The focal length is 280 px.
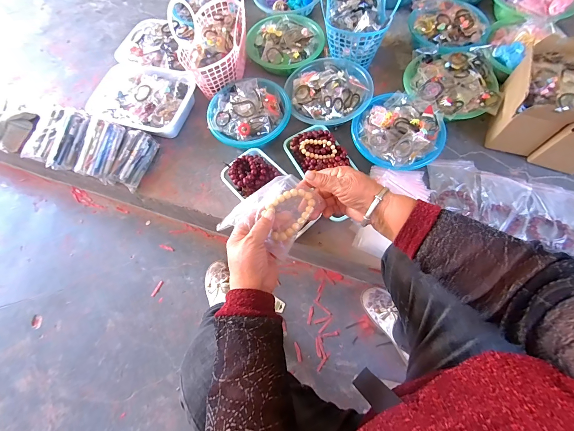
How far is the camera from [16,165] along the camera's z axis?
1.023 meters

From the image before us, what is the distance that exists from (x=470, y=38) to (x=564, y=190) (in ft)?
1.573

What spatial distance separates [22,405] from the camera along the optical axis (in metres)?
0.763

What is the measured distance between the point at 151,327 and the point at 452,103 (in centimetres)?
103.5

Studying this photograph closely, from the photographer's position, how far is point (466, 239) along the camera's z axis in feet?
1.089

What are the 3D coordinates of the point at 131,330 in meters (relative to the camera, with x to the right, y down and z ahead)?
(-0.452, 0.335, 0.821)

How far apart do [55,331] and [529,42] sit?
5.112ft

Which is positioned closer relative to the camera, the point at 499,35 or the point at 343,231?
the point at 343,231

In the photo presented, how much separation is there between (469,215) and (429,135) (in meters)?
0.214

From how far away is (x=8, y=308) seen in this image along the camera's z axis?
86.0 cm

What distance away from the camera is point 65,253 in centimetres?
92.7

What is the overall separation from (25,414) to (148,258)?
1.590 ft

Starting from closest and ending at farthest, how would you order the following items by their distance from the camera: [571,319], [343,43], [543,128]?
[571,319]
[543,128]
[343,43]

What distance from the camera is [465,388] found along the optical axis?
25.7cm

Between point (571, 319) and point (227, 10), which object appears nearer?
point (571, 319)

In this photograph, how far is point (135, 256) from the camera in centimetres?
90.5

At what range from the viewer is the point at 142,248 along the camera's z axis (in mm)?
914

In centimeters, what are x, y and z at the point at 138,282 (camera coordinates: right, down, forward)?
(-45.8, 20.6, 87.0)

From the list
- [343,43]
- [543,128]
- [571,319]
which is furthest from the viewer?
[343,43]

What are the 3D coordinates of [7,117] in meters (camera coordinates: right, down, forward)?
(-0.851, -0.298, 0.856)

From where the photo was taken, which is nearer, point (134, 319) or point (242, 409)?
point (242, 409)

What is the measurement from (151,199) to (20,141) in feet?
1.540

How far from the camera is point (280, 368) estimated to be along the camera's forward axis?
322mm
